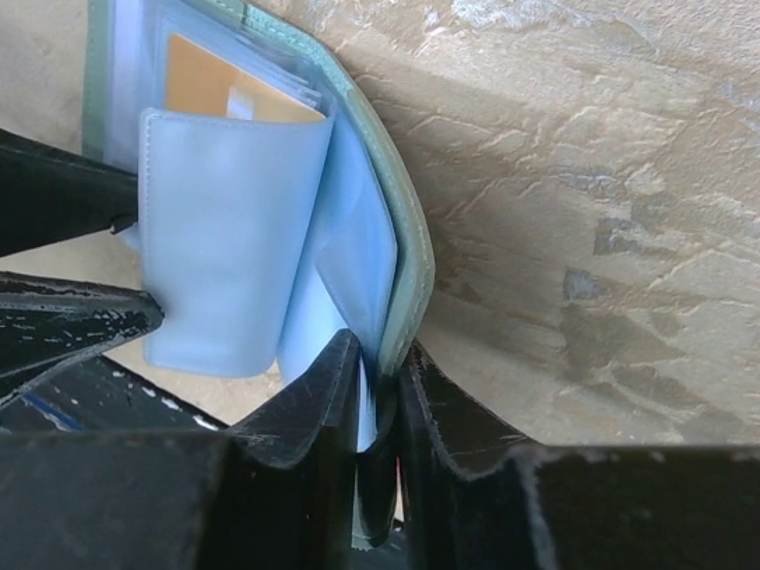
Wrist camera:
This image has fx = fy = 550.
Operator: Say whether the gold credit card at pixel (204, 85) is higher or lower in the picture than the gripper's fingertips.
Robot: The gold credit card at pixel (204, 85) is higher in the picture.
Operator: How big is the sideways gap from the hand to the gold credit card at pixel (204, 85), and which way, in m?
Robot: Maybe 0.048 m left.
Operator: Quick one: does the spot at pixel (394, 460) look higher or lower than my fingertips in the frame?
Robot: In the frame, the spot at pixel (394, 460) appears lower than the fingertips.
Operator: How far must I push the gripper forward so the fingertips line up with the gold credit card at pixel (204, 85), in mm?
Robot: About 56 mm along the axis.
